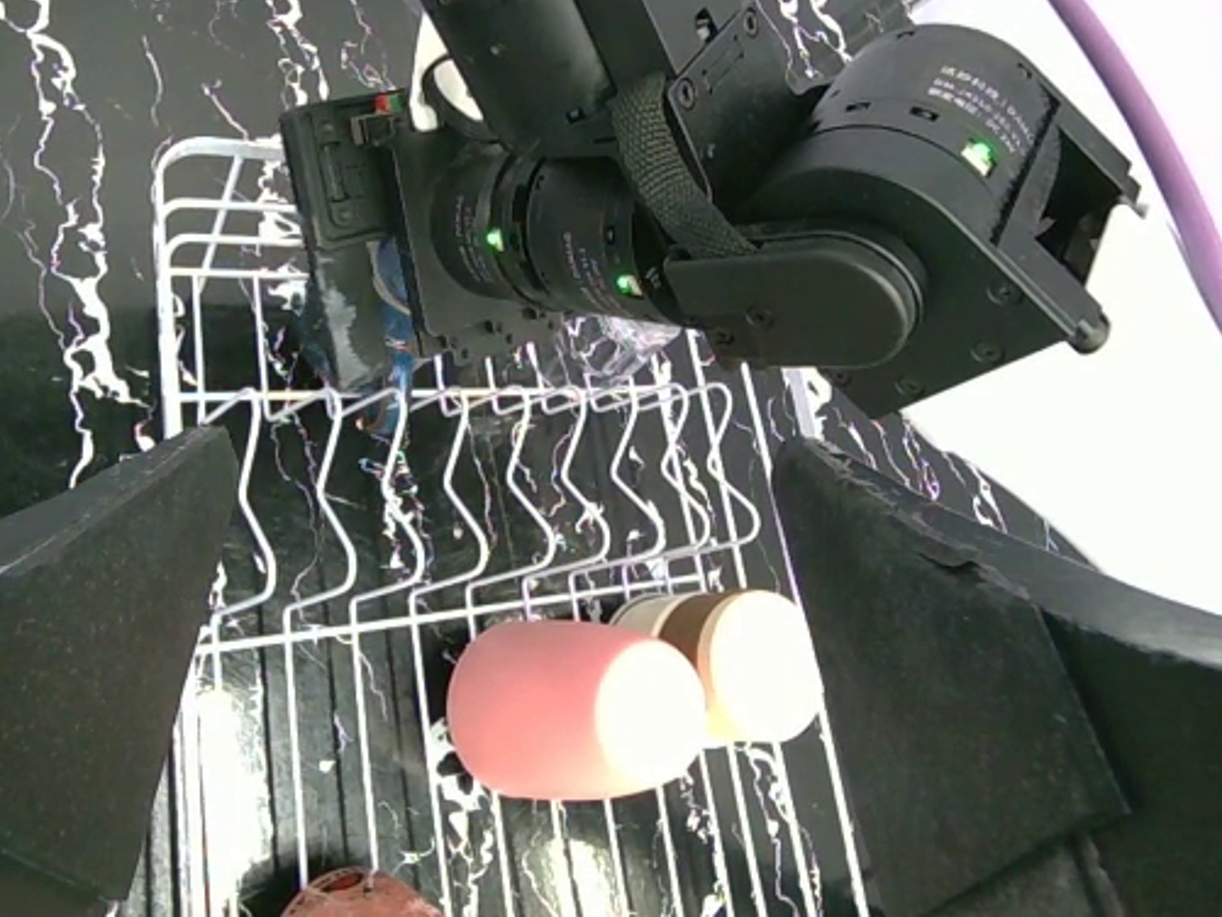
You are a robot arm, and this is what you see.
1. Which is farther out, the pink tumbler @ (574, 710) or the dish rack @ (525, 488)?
dish rack
